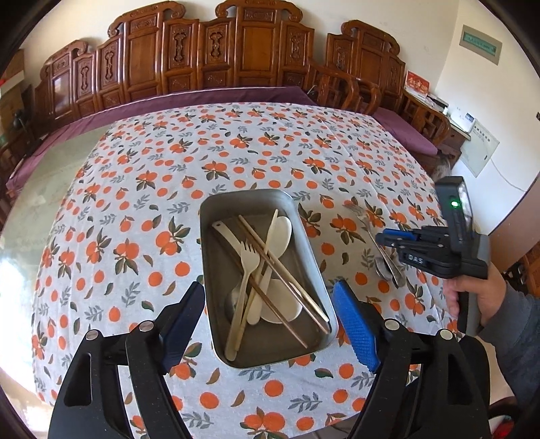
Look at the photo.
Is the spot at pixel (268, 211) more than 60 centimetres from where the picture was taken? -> No
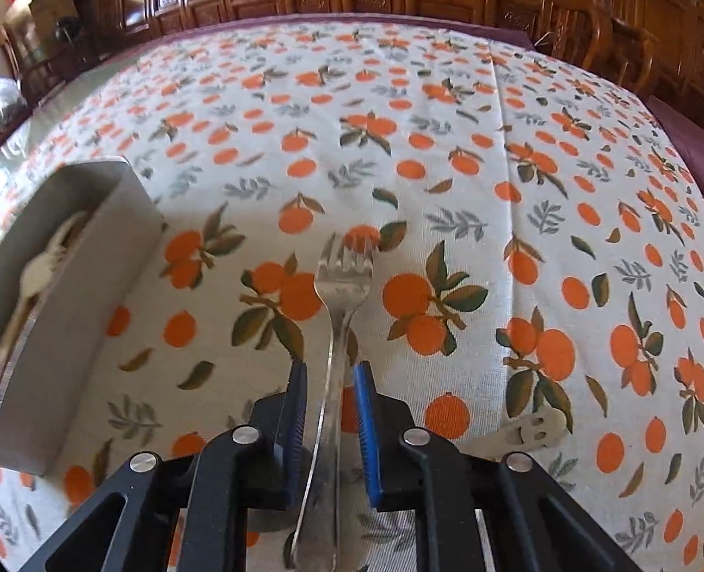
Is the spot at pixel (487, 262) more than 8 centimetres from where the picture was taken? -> Yes
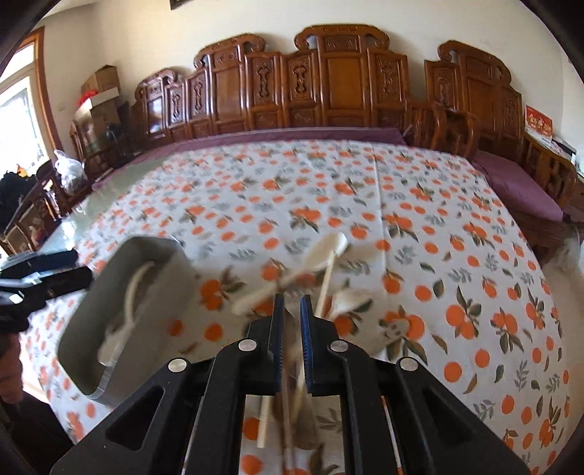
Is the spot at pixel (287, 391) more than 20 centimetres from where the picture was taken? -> No
